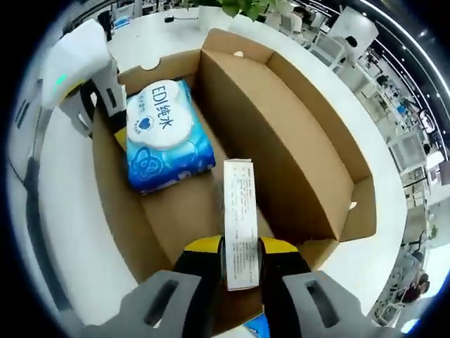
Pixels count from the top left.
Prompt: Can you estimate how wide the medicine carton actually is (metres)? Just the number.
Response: 0.027

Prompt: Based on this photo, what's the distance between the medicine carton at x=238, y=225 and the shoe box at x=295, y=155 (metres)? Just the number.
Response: 0.076

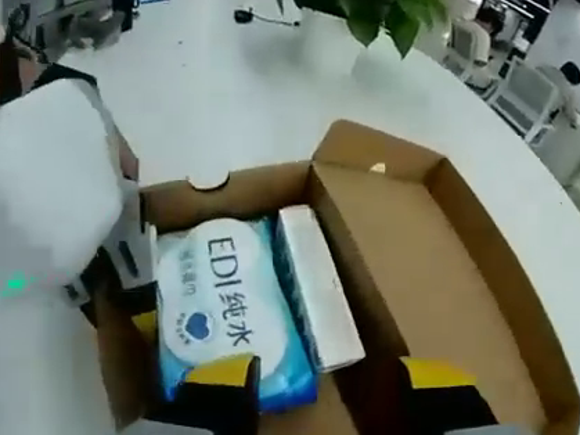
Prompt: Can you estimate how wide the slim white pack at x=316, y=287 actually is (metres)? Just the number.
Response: 0.032

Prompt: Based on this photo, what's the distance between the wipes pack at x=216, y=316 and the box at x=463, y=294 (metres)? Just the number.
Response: 0.179

